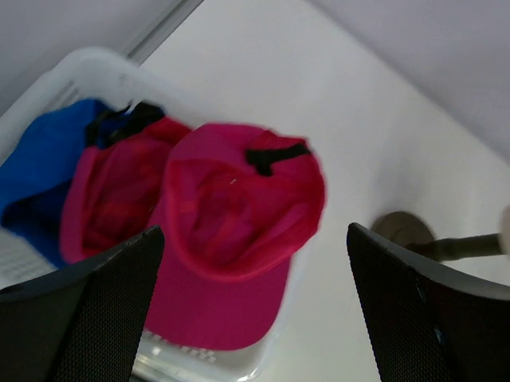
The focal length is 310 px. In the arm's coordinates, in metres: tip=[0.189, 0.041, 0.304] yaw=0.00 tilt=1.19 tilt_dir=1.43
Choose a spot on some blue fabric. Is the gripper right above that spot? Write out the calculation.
Blue fabric: at (37, 171)
Going straight down, the gripper lands at: (194, 261)
Gap right in the picture ≈ -0.151 m
Gap up in the picture ≈ 0.077 m
Picture right, in the arm's axes = (cos(yaw), sin(yaw)) = (cos(0.00), sin(0.00)) = (1.000, 0.000)
Picture up, in the arm's axes = (-sin(yaw), cos(yaw)) = (0.000, 1.000)
Move = gap right * picture right + gap up * picture up = -0.151 * (1.000, 0.000) + 0.077 * (0.000, 1.000) = (-0.151, 0.077) m
Target = tip + move = (0.189, 0.041) + (-0.151, 0.077) = (0.038, 0.118) m
Distance to move = sqrt((-0.151)^2 + 0.077^2) = 0.169 m
Lined up (within 0.02 m)? 0.169 >= 0.02, so no
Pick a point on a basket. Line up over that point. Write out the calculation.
Basket: at (92, 72)
Going straight down, the gripper lands at: (194, 261)
Gap right in the picture ≈ -0.126 m
Gap up in the picture ≈ 0.208 m
Picture right, in the arm's axes = (cos(yaw), sin(yaw)) = (cos(0.00), sin(0.00)) = (1.000, 0.000)
Picture up, in the arm's axes = (-sin(yaw), cos(yaw)) = (0.000, 1.000)
Move = gap right * picture right + gap up * picture up = -0.126 * (1.000, 0.000) + 0.208 * (0.000, 1.000) = (-0.126, 0.208) m
Target = tip + move = (0.189, 0.041) + (-0.126, 0.208) = (0.063, 0.249) m
Distance to move = sqrt((-0.126)^2 + 0.208^2) = 0.243 m
Lined up before the move (within 0.02 m)? 0.243 >= 0.02, so no
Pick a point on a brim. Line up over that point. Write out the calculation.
Brim: at (195, 310)
Going straight down, the gripper lands at: (194, 261)
Gap right in the picture ≈ 0.006 m
Gap up in the picture ≈ -0.052 m
Picture right, in the arm's axes = (cos(yaw), sin(yaw)) = (cos(0.00), sin(0.00)) = (1.000, 0.000)
Picture up, in the arm's axes = (-sin(yaw), cos(yaw)) = (0.000, 1.000)
Move = gap right * picture right + gap up * picture up = 0.006 * (1.000, 0.000) + (-0.052) * (0.000, 1.000) = (0.006, -0.052) m
Target = tip + move = (0.189, 0.041) + (0.006, -0.052) = (0.195, -0.011) m
Distance to move = sqrt(0.006^2 + (-0.052)^2) = 0.052 m
Lined up before the move (within 0.02 m)? 0.052 >= 0.02, so no
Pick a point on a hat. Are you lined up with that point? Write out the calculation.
Hat: at (236, 199)
Going straight down, the gripper lands at: (194, 261)
Gap right in the picture ≈ 0.050 m
Gap up in the picture ≈ 0.077 m
Picture right, in the arm's axes = (cos(yaw), sin(yaw)) = (cos(0.00), sin(0.00)) = (1.000, 0.000)
Picture up, in the arm's axes = (-sin(yaw), cos(yaw)) = (0.000, 1.000)
Move = gap right * picture right + gap up * picture up = 0.050 * (1.000, 0.000) + 0.077 * (0.000, 1.000) = (0.050, 0.077) m
Target = tip + move = (0.189, 0.041) + (0.050, 0.077) = (0.239, 0.118) m
Distance to move = sqrt(0.050^2 + 0.077^2) = 0.092 m
Lined up (within 0.02 m)? 0.092 >= 0.02, so no
